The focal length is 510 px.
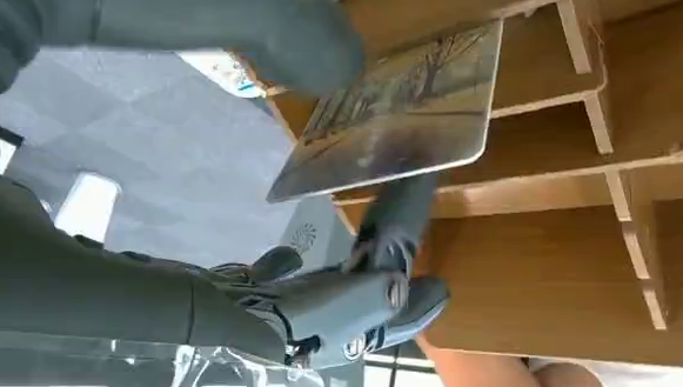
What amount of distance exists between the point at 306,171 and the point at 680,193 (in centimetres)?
14.9

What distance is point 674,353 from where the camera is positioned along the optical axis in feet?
0.561

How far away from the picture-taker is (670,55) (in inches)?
5.45

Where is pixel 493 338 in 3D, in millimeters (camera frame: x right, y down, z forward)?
(62, 59, 210)

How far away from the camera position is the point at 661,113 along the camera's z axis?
0.434 feet

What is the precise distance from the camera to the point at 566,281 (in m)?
0.202

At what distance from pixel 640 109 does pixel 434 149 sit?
7.5 centimetres

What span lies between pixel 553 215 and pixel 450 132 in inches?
5.36

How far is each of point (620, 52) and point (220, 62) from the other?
17.2 centimetres

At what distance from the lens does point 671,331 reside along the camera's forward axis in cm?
17.4

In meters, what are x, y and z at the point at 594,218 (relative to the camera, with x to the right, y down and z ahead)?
(0.102, 0.010, 0.206)

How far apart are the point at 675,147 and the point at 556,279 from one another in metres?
0.090

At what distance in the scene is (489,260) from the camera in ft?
0.740

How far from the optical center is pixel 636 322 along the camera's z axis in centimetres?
18.1

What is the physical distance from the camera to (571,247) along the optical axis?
0.206m

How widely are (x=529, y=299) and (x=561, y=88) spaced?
0.109 metres

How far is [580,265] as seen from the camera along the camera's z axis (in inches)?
7.93

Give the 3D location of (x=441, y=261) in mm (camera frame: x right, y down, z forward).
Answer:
(47, 32, 240)
